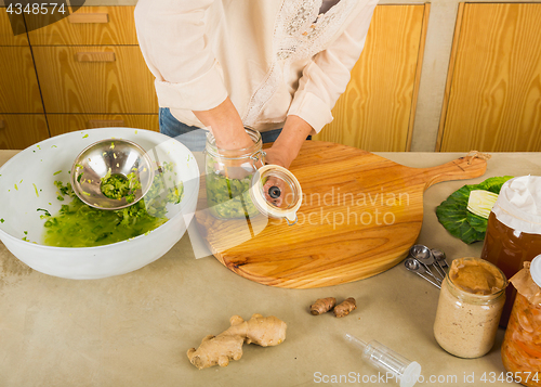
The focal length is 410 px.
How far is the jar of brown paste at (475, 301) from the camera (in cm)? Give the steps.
Edge pixels: (482, 259), (456, 356)
True size ≈ 14.1 cm
Apparent size = √((482 - 456)² + (356 - 259)²) = 100 px
Distance = focal length × true size / apparent size = 410 × 14.1 / 100 = 57.8 cm
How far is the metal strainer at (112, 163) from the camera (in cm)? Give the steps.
Edge pixels: (70, 174), (154, 174)
True size ≈ 17.3 cm
Apparent size = 154 - 70 = 84 px
Distance = focal length × true size / apparent size = 410 × 17.3 / 84 = 84.4 cm
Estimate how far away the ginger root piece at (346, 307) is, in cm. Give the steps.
Edge pixels: (334, 314), (355, 300)
True size ≈ 4.2 cm
Apparent size = √((355 - 334)² + (314 - 300)²) = 25 px
Distance = focal length × true size / apparent size = 410 × 4.2 / 25 = 68.9 cm
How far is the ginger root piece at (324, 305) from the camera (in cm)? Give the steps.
Edge pixels: (309, 310), (335, 300)
True size ≈ 4.7 cm
Apparent size = √((335 - 309)² + (310 - 300)²) = 28 px
Distance = focal length × true size / apparent size = 410 × 4.7 / 28 = 68.8 cm
